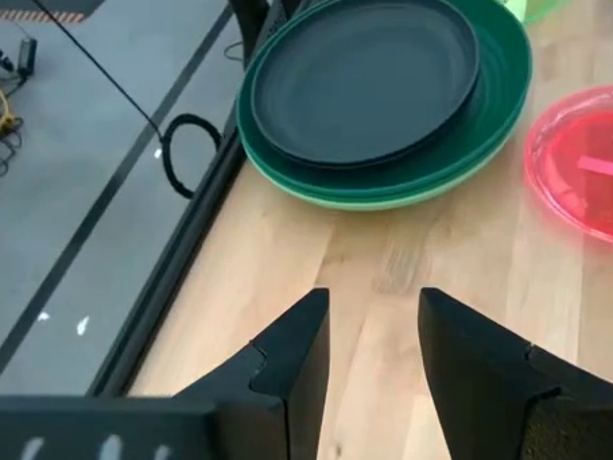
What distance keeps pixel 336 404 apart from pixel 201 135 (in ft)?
5.247

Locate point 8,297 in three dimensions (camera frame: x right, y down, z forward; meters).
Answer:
(-1.128, 0.257, 1.714)

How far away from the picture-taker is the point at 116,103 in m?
2.229

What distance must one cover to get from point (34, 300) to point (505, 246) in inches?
70.76

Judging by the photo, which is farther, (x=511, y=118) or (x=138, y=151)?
(x=138, y=151)

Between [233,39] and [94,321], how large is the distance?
4.949 feet

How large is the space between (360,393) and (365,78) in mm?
263

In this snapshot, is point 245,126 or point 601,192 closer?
point 601,192

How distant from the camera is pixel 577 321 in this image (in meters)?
0.283

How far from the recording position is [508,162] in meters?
0.364

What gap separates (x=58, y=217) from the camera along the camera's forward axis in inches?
74.20

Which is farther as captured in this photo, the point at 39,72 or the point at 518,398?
the point at 39,72

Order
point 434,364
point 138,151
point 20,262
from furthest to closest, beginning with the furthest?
point 138,151 > point 20,262 > point 434,364

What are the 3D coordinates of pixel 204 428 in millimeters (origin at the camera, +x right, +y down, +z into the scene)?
(-8, 16, 35)

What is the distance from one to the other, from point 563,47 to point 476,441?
1.526 feet

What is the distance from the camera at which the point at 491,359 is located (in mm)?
67

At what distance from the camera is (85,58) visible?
2.531m

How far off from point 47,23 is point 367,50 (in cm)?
319.7

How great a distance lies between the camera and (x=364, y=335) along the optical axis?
0.319 meters

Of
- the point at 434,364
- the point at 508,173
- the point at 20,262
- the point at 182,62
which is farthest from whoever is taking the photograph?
the point at 182,62

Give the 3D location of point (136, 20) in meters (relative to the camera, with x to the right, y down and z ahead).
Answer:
(-0.979, -1.210, 2.608)

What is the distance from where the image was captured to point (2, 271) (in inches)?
70.81

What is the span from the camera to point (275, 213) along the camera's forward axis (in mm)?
402
